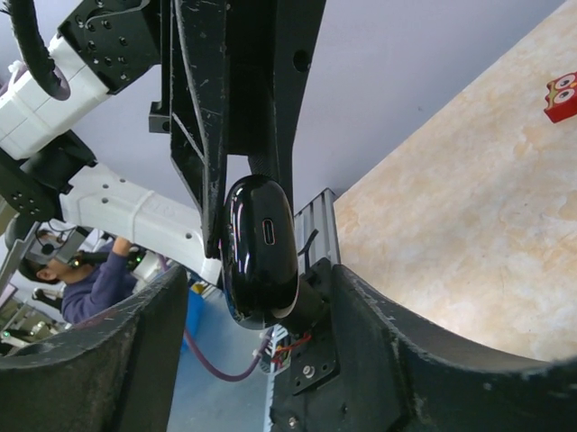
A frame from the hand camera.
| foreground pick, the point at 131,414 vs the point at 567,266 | the point at 131,414 |
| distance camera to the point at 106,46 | 26.2cm |
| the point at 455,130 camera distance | 53.5cm |
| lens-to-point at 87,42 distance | 26.4cm |
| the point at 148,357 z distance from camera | 9.2cm |
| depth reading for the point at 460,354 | 7.1cm |
